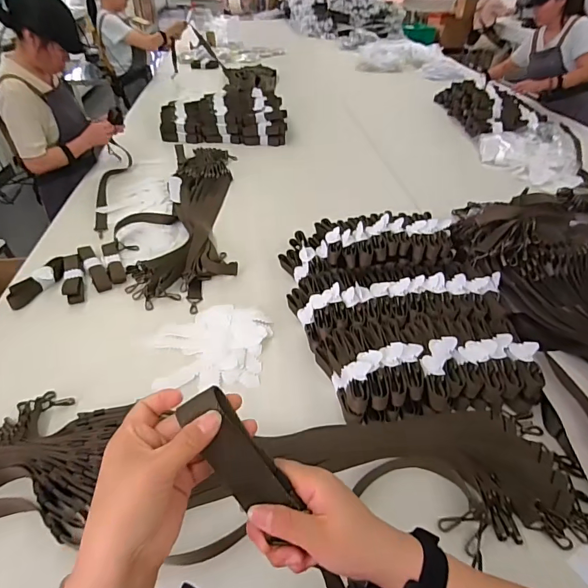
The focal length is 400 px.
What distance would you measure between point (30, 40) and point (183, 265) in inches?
38.99

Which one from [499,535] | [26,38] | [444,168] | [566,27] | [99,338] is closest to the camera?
[499,535]

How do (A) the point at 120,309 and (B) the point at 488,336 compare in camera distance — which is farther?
(A) the point at 120,309

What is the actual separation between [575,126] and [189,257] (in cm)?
238.4

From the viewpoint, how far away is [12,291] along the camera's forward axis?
1.00 meters

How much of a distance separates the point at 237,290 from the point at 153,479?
820 mm

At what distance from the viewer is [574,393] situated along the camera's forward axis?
0.78 m

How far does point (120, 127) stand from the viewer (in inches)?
63.15

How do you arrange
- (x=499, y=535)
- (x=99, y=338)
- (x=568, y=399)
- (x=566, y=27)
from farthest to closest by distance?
(x=566, y=27) → (x=99, y=338) → (x=568, y=399) → (x=499, y=535)

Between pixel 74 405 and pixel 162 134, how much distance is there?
149.6 cm

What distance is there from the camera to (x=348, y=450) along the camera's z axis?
0.76m

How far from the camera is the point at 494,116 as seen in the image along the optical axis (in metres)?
2.05

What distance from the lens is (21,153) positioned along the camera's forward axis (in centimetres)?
141.4

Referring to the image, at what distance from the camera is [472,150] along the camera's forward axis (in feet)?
6.36

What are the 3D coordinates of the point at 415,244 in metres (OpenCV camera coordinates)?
(0.321, -0.132, 1.065)

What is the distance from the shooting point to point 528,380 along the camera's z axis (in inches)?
30.67

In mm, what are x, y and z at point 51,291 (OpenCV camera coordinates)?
(-631, -5, 1033)

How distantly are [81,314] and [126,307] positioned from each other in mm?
109

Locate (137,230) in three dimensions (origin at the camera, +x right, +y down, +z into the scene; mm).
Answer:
(-506, -205, 1290)

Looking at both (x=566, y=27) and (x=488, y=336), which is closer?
(x=488, y=336)

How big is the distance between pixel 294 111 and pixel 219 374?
7.163 ft

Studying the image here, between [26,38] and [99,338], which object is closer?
[99,338]

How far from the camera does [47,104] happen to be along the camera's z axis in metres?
1.45
